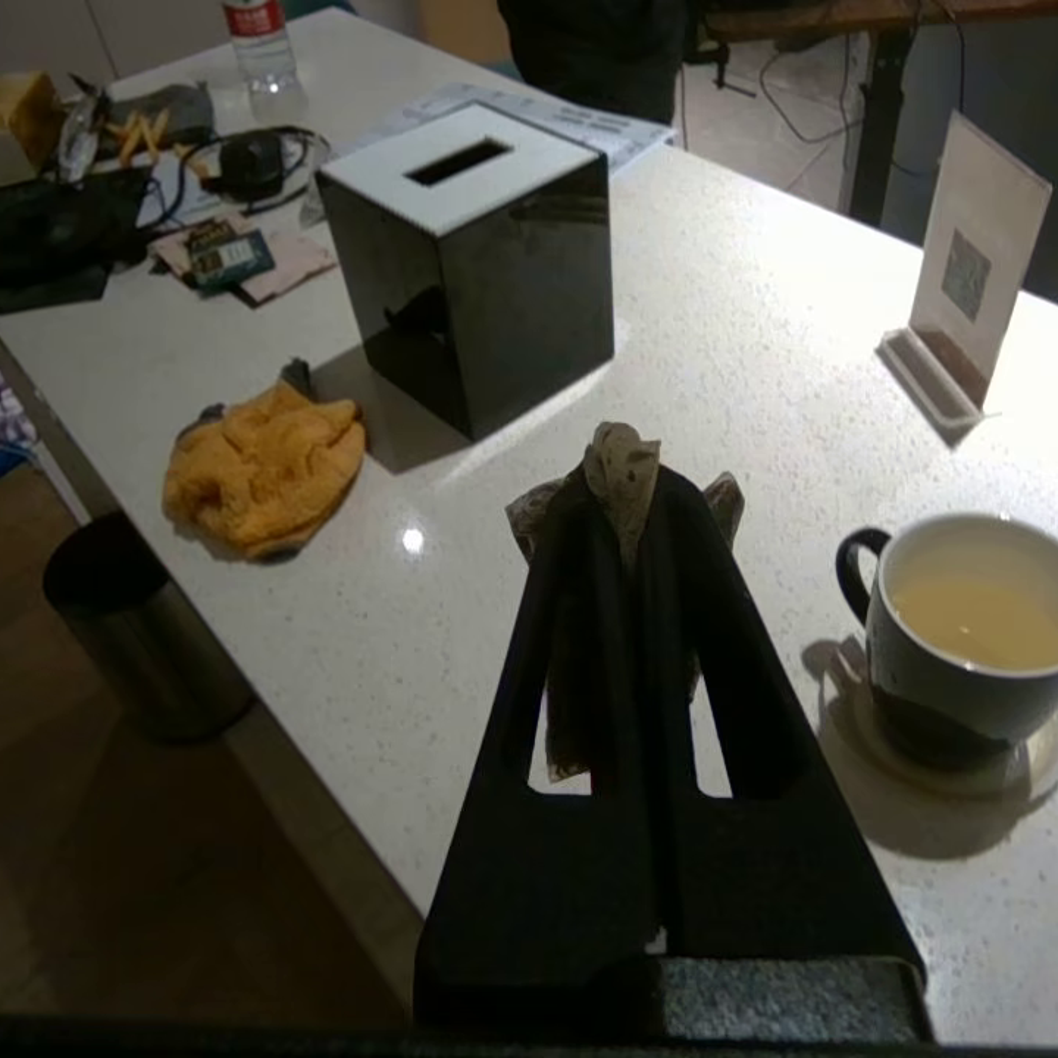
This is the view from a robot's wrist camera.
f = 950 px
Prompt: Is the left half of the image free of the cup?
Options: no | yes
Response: yes

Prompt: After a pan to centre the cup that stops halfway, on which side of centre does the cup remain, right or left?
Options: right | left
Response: right

